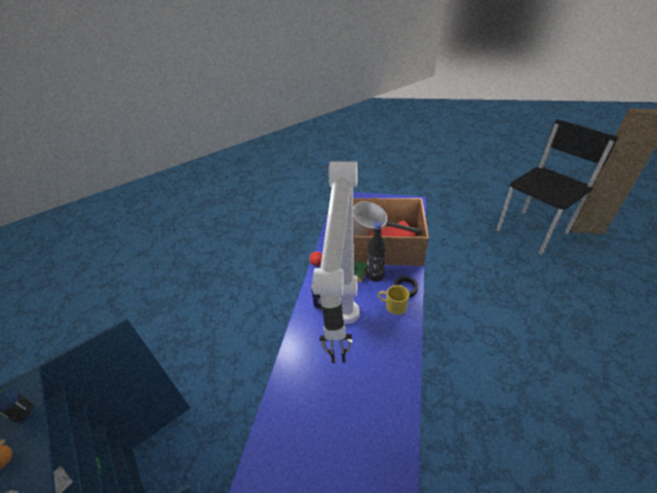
(1) Length of the straight line joining the pot at <372, 215> and the point at <420, 269>?
(A) 0.19 meters
(B) 0.36 meters
Solution: (B)
(2) how far away is the point at <176, 318> from the point at <512, 473>
(A) 3.23 meters
(B) 1.54 meters
(C) 2.23 meters
(D) 4.68 meters
Solution: (C)
(3) How far does the pot at <372, 215> lie from the point of view of this shot?
(A) 0.98 meters
(B) 1.77 meters
Solution: (B)
(4) Which is at less depth: the point at <512, 473> or the point at <176, 318>?
(A) the point at <176, 318>
(B) the point at <512, 473>
Solution: (B)
